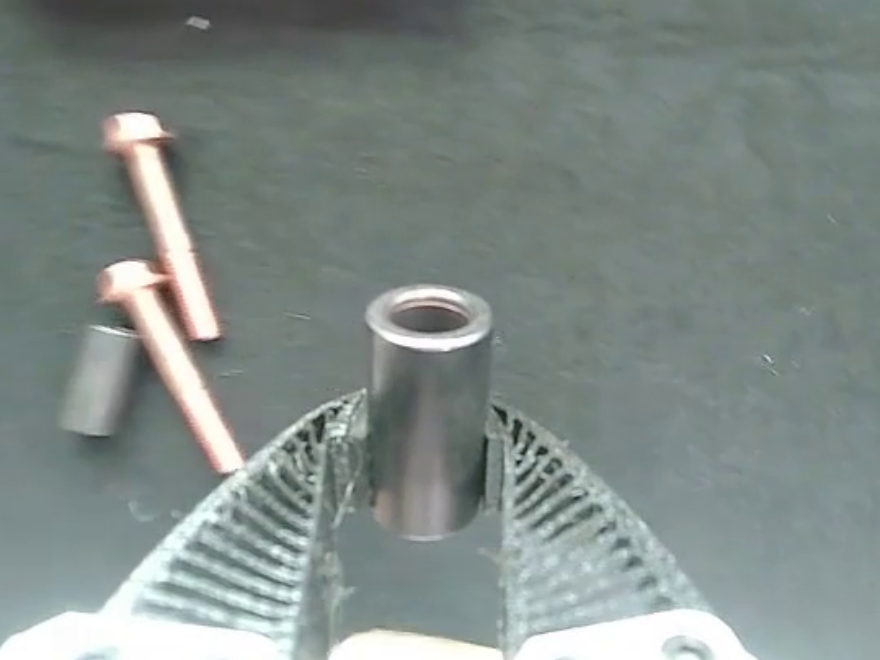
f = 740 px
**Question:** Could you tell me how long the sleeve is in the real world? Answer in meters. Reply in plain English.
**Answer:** The true length of the sleeve, not its pixel size, is 0.042 metres.

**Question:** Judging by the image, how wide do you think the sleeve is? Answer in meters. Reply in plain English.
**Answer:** The physical width of the sleeve comes out to 0.019 metres.

